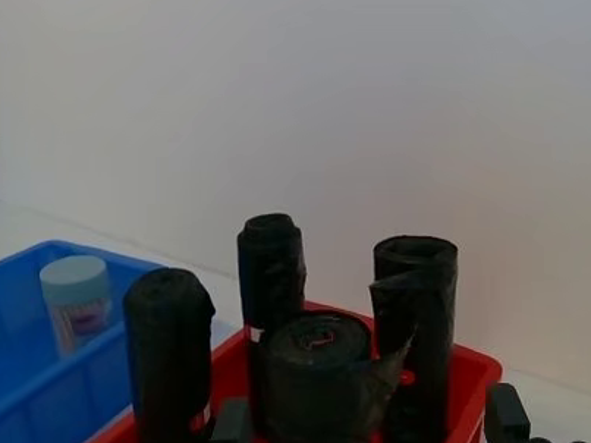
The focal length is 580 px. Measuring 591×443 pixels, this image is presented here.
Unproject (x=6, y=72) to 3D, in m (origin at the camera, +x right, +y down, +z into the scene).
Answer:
(-0.350, -0.182, 0.740)

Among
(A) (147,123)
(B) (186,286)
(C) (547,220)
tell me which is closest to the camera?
(B) (186,286)

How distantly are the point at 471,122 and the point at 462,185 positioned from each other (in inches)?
2.01

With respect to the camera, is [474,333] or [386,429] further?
[474,333]

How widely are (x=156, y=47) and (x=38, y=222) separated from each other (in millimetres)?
326

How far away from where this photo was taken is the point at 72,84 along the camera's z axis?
0.68 m

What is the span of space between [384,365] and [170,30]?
44.3cm

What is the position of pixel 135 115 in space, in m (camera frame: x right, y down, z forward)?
(-0.169, -0.114, 0.638)

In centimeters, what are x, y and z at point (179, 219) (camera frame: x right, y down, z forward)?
(-12.7, -0.2, 65.6)

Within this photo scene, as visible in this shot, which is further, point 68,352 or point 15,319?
point 15,319

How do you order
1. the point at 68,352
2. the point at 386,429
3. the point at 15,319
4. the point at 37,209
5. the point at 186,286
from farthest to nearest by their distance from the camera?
the point at 37,209
the point at 15,319
the point at 68,352
the point at 386,429
the point at 186,286

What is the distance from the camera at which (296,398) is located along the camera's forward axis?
0.23 m

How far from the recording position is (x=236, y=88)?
548 mm

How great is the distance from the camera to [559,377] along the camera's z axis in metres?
0.45

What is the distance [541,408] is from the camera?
432 mm

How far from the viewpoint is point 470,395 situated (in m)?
0.37

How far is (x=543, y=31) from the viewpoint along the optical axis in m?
0.38

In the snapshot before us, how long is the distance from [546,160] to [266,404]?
0.28 meters

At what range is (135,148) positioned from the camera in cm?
65.7

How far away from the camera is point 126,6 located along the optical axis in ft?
1.94

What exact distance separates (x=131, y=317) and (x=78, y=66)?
1.554ft

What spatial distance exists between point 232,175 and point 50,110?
278 mm

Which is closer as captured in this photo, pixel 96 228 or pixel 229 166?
pixel 229 166
